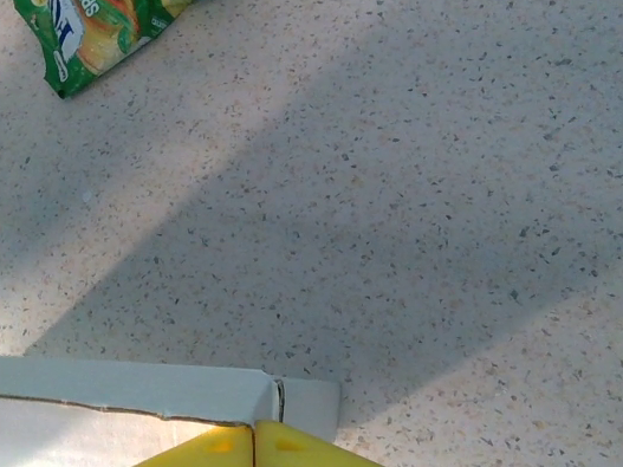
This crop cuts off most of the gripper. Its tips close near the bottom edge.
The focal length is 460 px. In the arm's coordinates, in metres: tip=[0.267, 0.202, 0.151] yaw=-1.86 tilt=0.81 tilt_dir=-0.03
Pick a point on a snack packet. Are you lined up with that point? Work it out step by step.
Snack packet: pixel (101, 23)
Where the gripper would land, going straight down: (331, 436)
Offset right in the image ~ -0.134 m
Offset up in the image ~ 0.262 m
Image right, in the arm's axes = (cos(yaw), sin(yaw)) = (cos(-1.86), sin(-1.86)) = (-0.285, -0.958)
Image up, in the arm's axes = (-sin(yaw), cos(yaw)) = (0.958, -0.285)
Move = offset right * image right + offset up * image up = -0.134 * (-0.285, -0.958) + 0.262 * (0.958, -0.285) = (0.289, 0.054) m
Goal = tip + move = (0.267, 0.202) + (0.289, 0.054) = (0.556, 0.256) m
Distance to move = sqrt(0.289**2 + 0.054**2) = 0.294 m
Lined up (within 0.02 m)? 0.294 >= 0.02, so no
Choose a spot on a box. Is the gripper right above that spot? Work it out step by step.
Box: pixel (46, 414)
Where the gripper would land, going straight down: (331, 436)
Offset right in the image ~ -0.050 m
Offset up in the image ~ 0.007 m
Image right, in the arm's axes = (cos(yaw), sin(yaw)) = (cos(-1.86), sin(-1.86)) = (-0.285, -0.958)
Image up, in the arm's axes = (-sin(yaw), cos(yaw)) = (0.958, -0.285)
Move = offset right * image right + offset up * image up = -0.050 * (-0.285, -0.958) + 0.007 * (0.958, -0.285) = (0.021, 0.046) m
Goal = tip + move = (0.267, 0.202) + (0.021, 0.046) = (0.288, 0.248) m
Distance to move = sqrt(0.021**2 + 0.046**2) = 0.051 m
Lined up (within 0.02 m)? 0.051 >= 0.02, so no
